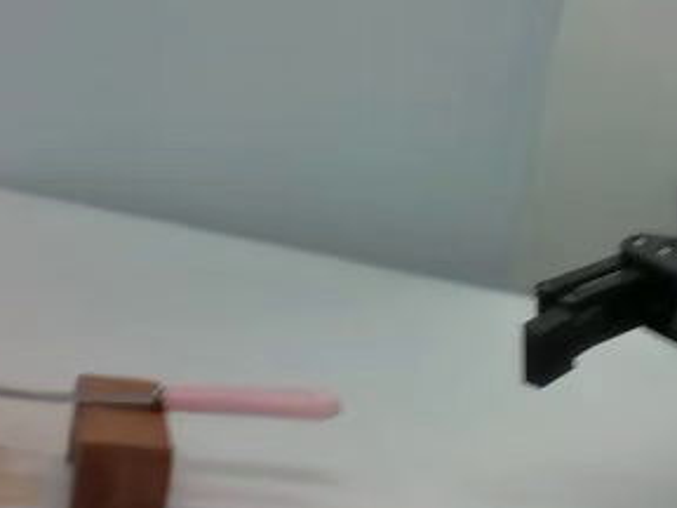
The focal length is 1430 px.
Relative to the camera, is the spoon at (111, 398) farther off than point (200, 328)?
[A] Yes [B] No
B
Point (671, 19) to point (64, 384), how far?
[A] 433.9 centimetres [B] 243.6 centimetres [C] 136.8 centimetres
C
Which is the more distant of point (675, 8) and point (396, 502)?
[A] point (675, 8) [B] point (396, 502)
A
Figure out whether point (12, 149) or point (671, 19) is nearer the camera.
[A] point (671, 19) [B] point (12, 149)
B
